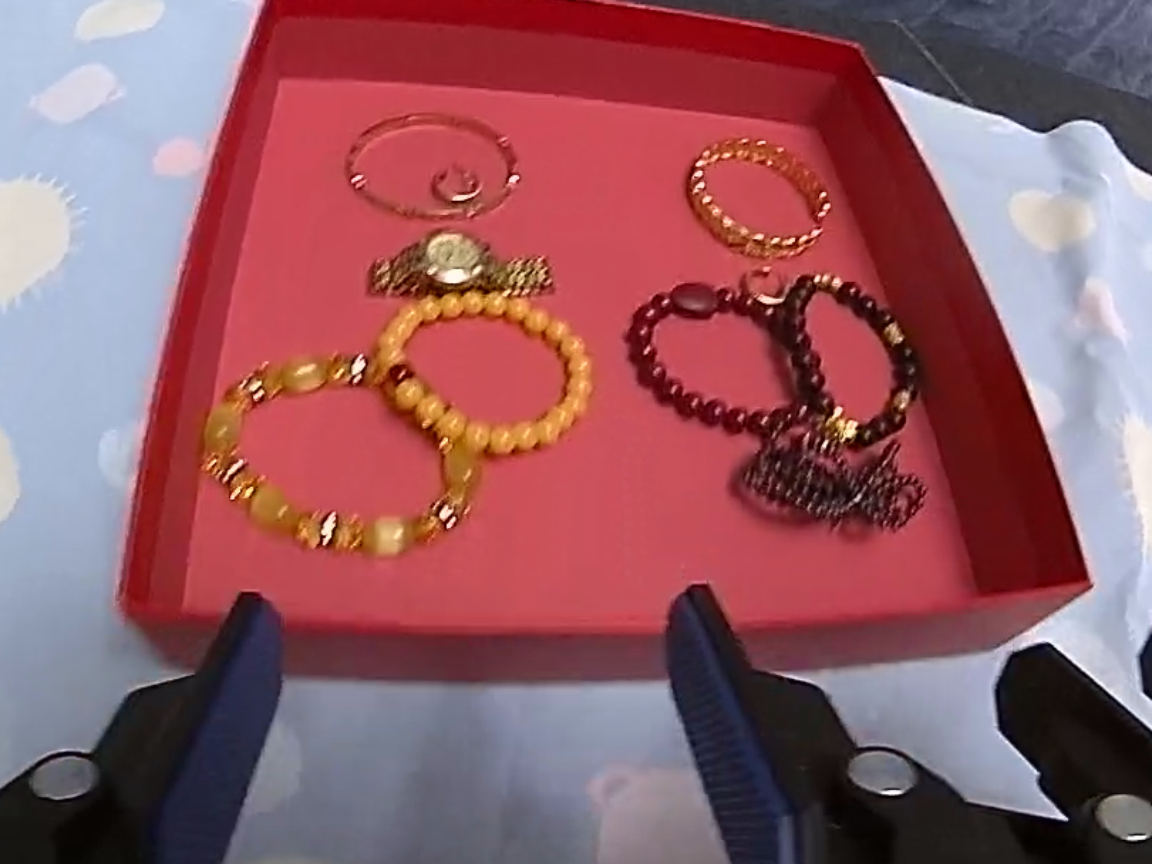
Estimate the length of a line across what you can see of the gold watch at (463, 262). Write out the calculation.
True span ≈ 5.7 cm
Edge pixels: (372, 264), (545, 261)
Apparent span = sqrt((545 - 372)^2 + (264 - 261)^2) = 173 px
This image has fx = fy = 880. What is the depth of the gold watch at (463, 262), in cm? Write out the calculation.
Distance = focal length * true span / apparent span = 880 * 5.7 / 173 = 29.0 cm
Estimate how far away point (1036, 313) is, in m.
0.316
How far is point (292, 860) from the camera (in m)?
0.181
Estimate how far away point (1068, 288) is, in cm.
32.0
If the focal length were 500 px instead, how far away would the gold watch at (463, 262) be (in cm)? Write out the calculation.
Distance = focal length * true span / apparent span = 500 * 5.7 / 173 = 16.5 cm
